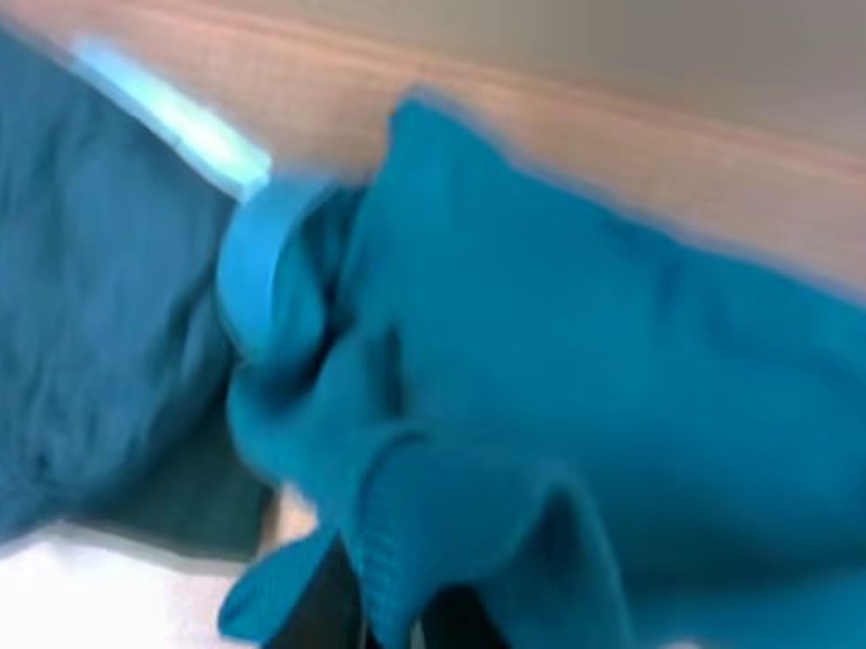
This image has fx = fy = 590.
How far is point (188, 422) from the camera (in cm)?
32.9
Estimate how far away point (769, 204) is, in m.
0.495
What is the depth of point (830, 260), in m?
0.495
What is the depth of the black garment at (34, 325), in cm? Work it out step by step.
Real size ≈ 26.7 cm
Edge pixels: (22, 46), (44, 521)
Apparent size = √((44 − 22)² + (521 − 46)²) = 476 px
Depth = focal length × real size / apparent size = 590 × 26.7 / 476 = 33.1 cm
